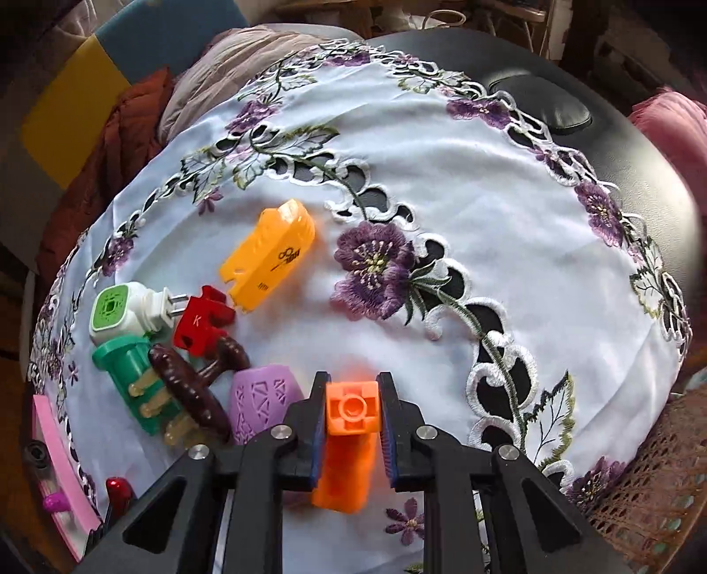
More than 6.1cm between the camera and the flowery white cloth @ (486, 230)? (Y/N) Y
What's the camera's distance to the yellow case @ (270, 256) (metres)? 0.145
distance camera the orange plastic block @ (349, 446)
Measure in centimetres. 10.2
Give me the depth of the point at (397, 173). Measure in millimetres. 169
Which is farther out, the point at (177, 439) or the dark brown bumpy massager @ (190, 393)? point at (177, 439)
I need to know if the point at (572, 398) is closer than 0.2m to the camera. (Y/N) Y
